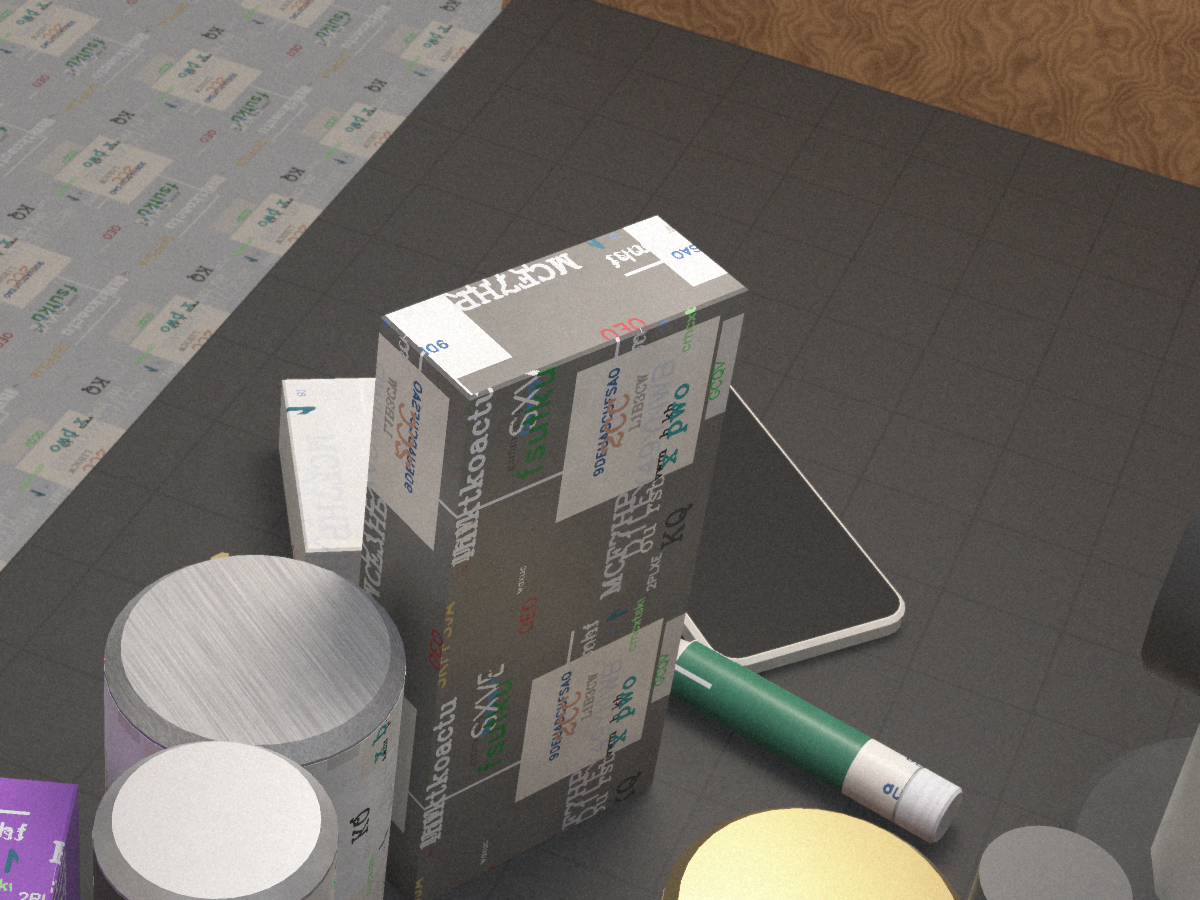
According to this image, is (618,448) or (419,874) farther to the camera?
(419,874)

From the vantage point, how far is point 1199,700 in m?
0.813

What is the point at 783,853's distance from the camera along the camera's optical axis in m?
0.696

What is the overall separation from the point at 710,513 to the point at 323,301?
0.566ft

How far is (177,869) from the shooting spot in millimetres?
541

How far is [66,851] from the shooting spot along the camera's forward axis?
0.623 m

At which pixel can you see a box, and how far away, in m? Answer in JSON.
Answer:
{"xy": [541, 535], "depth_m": 0.643}

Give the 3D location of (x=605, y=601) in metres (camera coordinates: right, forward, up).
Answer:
(0.001, 0.680, -0.040)

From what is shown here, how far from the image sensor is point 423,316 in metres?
0.613

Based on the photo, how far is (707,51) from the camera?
108.1 centimetres

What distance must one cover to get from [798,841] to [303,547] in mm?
183

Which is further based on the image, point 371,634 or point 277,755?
point 371,634

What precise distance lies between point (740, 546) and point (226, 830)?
0.311m

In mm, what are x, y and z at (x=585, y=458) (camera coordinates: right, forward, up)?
(-4, 636, -2)

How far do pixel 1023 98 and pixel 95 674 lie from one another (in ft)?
1.587

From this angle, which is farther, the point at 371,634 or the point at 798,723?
the point at 798,723

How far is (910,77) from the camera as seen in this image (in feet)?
3.496

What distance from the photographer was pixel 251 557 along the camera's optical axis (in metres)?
0.651

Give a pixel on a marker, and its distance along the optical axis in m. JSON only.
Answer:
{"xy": [815, 741], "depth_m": 0.756}
